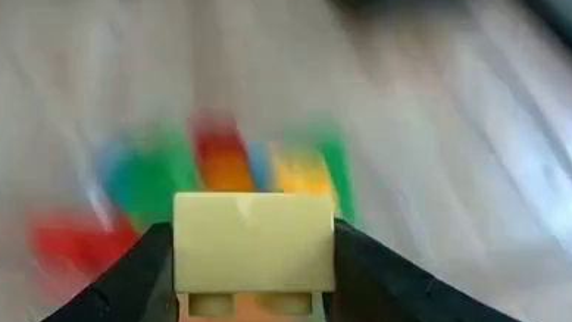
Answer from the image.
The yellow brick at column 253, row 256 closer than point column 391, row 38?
yes

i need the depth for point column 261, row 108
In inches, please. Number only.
14.9

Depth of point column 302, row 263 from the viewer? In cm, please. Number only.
9.8

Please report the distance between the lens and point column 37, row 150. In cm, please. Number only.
31.0

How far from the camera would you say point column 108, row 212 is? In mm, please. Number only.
287

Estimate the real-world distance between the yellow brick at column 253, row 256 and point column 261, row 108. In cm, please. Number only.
28.8

